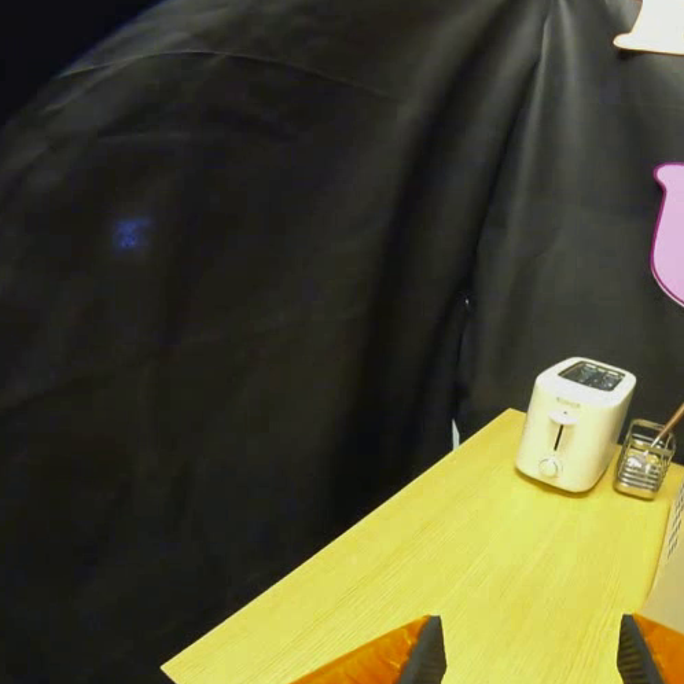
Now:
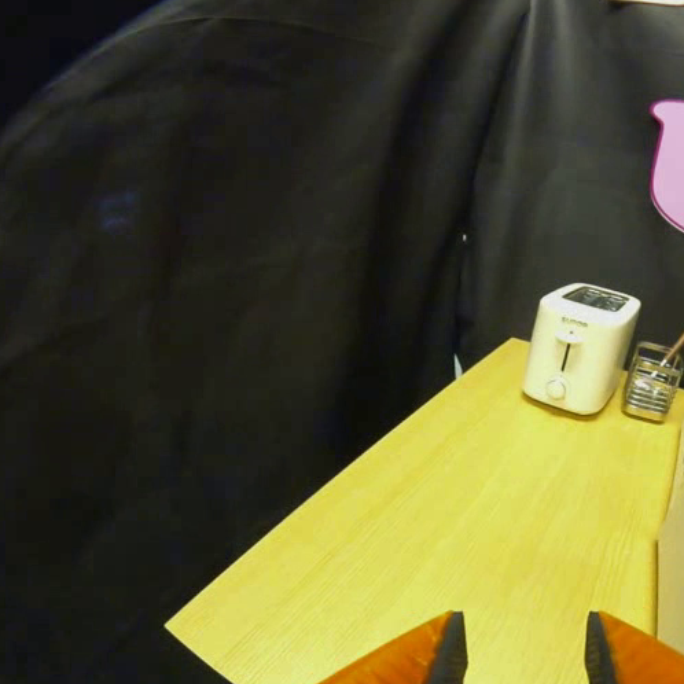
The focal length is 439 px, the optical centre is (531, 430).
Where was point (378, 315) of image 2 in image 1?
[378, 380]
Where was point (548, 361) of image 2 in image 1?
[542, 440]
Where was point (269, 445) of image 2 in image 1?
[267, 504]
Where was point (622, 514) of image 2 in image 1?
[606, 592]
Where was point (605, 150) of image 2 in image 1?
[608, 214]
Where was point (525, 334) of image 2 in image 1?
[521, 407]
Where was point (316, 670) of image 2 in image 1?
out of view
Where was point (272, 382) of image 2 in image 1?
[272, 444]
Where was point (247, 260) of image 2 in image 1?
[252, 324]
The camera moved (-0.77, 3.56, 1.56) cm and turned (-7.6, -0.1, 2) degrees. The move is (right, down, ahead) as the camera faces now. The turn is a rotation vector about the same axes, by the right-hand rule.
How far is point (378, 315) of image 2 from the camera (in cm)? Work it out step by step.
Match in image 1: (378, 380)
Lens distortion: too large to triangulate
Depth by eye ≈ 65.5 cm
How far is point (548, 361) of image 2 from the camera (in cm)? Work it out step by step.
Match in image 1: (542, 440)
Lens distortion: too large to triangulate
Depth by eye ≈ 56.7 cm
